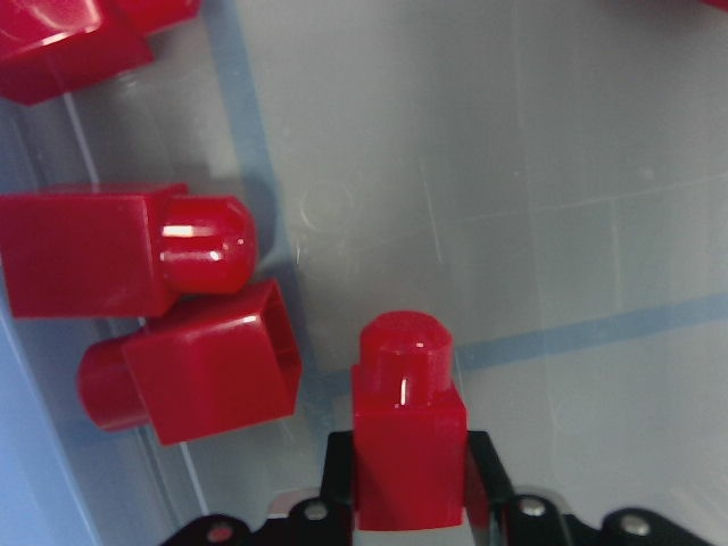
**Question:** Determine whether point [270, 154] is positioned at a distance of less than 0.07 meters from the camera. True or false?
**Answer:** false

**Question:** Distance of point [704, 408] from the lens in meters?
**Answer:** 0.193 meters

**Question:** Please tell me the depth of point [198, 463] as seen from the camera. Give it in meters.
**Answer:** 0.184 meters

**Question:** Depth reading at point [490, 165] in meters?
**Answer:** 0.165 meters

